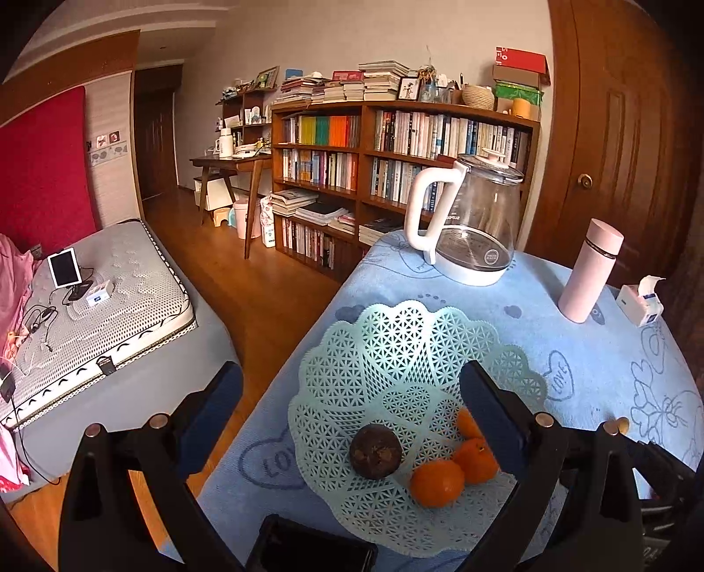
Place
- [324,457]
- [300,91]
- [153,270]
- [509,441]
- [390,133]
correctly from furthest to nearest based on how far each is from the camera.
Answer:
[300,91], [390,133], [153,270], [324,457], [509,441]

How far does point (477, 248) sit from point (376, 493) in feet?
1.112

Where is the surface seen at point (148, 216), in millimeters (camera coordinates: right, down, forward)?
(-2871, -1022, 2994)

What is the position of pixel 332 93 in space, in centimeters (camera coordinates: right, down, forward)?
(-9.3, -105.6, 119.6)

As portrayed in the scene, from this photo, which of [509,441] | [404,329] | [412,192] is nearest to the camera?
[509,441]

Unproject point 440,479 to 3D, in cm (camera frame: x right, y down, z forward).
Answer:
(6.0, 12.7, 13.9)

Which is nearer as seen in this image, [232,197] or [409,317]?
[409,317]

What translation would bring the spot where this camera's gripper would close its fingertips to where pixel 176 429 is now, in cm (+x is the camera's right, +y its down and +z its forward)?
(-5.2, 0.8, -7.0)

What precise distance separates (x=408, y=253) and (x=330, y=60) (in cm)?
171.4

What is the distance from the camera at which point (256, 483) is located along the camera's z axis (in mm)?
152

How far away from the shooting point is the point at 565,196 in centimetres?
86.7

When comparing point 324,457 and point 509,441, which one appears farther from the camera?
point 324,457

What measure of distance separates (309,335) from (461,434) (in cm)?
18.4

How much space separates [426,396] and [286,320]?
4.243 feet

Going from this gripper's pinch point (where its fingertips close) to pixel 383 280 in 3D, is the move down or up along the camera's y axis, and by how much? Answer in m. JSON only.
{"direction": "up", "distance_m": 0.045}

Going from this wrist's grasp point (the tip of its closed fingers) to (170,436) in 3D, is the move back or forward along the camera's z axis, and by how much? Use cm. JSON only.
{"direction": "back", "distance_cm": 7.2}

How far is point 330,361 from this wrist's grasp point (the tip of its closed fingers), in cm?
8.4

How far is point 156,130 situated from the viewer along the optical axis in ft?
11.455

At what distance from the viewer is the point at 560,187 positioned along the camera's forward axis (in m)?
0.868

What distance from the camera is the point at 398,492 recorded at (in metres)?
0.154

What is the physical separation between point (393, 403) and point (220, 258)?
212.5cm

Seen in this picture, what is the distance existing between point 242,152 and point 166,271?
118.0cm

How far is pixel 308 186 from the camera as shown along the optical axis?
1.636 metres

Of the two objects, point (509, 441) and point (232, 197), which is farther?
point (232, 197)

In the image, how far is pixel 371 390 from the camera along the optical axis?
0.746 ft

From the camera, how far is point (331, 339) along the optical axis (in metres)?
0.211

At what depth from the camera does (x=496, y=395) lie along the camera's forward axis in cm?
7.9
